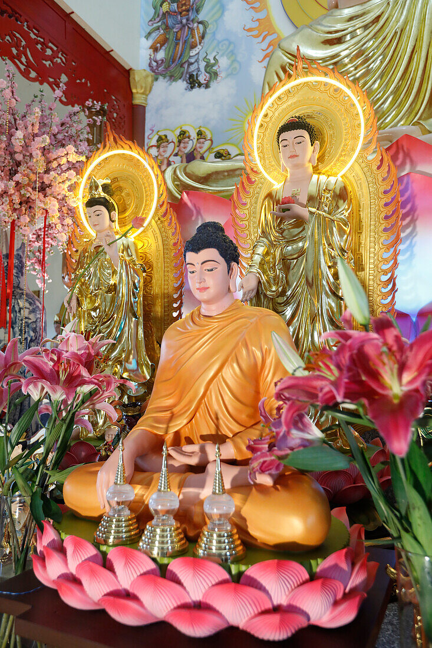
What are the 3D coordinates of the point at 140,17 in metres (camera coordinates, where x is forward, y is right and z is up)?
(4.46, -0.68, 2.77)

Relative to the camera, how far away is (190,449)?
1467mm

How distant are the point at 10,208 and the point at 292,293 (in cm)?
164

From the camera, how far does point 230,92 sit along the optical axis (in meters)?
3.96

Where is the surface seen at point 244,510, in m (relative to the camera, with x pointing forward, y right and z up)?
(1.17, 0.07, -0.44)

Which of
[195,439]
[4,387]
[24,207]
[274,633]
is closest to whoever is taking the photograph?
[274,633]

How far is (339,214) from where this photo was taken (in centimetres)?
283

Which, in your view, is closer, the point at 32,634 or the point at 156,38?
the point at 32,634

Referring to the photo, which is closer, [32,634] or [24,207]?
[32,634]

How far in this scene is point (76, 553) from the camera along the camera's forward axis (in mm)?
1090

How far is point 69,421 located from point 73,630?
466 millimetres

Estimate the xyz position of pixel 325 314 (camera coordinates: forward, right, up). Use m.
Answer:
(2.80, 0.62, 0.05)

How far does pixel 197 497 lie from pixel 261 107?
2.50 meters

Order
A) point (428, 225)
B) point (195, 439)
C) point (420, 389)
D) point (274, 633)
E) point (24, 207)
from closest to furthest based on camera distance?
1. point (420, 389)
2. point (274, 633)
3. point (195, 439)
4. point (24, 207)
5. point (428, 225)

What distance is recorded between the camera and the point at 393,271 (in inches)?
111

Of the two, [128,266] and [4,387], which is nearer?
[4,387]

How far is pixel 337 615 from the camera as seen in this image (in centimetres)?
93

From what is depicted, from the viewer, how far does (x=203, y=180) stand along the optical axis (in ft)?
13.2

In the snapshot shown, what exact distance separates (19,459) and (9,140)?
214 cm

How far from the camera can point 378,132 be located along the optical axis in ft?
10.9

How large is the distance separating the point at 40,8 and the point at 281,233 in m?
2.47

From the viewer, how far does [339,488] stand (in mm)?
1646

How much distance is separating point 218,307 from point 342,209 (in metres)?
1.42
